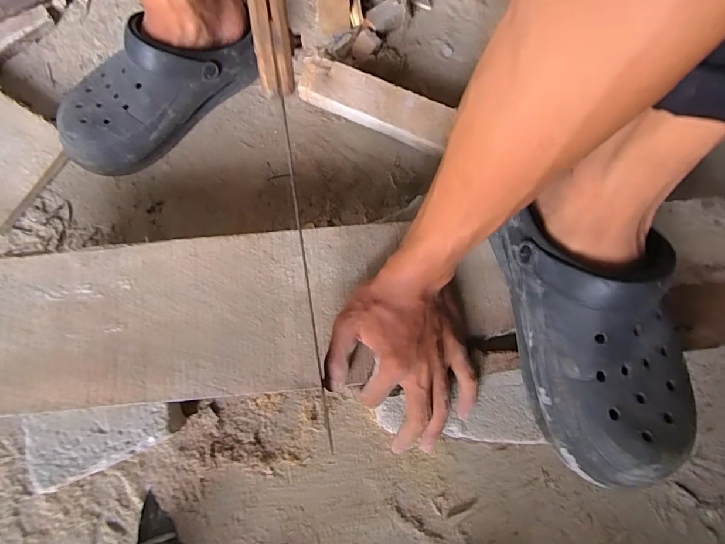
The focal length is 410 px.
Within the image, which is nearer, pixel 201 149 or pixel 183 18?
pixel 183 18

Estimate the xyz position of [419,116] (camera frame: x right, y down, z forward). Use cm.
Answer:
(6.4, -17.9, 48.2)

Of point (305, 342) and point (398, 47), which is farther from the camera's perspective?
point (398, 47)

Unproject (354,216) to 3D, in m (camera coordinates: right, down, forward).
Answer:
(-0.011, -0.066, 0.490)

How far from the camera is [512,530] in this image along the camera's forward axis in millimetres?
424

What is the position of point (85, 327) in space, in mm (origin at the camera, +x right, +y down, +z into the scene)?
(-244, 49, 347)

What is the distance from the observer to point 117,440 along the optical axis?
0.343 m

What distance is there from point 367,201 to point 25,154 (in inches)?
15.86

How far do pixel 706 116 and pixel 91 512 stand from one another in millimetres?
565

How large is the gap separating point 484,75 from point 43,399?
1.325 ft

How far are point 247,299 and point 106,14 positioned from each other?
480 millimetres

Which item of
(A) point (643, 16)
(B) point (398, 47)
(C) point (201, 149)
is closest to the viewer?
(A) point (643, 16)

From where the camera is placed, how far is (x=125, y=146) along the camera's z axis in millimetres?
442

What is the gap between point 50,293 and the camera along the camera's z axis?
1.142 ft

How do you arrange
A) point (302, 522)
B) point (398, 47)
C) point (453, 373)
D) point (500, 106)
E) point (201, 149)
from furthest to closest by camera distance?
point (398, 47)
point (201, 149)
point (302, 522)
point (453, 373)
point (500, 106)

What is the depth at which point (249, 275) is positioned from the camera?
0.372 m

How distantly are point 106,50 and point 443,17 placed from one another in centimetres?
45.9

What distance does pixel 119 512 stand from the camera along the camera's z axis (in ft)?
1.272

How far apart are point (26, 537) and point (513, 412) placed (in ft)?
1.555

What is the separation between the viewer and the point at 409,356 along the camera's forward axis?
1.096ft

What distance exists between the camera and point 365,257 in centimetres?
39.0

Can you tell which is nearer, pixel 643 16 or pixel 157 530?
pixel 643 16

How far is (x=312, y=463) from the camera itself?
0.417m
